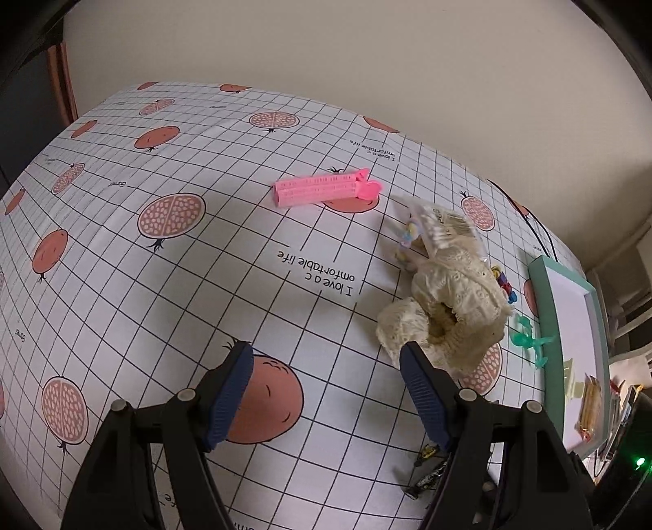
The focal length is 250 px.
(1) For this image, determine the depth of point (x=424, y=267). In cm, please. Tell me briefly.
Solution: Measured from the camera, point (x=424, y=267) is 16.4 cm away.
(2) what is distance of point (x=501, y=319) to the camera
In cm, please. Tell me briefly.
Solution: The distance between the lens and point (x=501, y=319) is 13.5 cm.
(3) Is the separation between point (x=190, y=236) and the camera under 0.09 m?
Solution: no
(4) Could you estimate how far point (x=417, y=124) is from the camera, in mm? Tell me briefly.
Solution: Looking through the camera, point (x=417, y=124) is about 363 mm away.
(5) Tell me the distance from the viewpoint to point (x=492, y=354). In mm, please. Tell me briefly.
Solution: Point (x=492, y=354) is at a depth of 195 mm.
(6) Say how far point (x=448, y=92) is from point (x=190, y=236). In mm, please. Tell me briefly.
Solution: Point (x=448, y=92) and point (x=190, y=236) sit about 433 mm from each other.
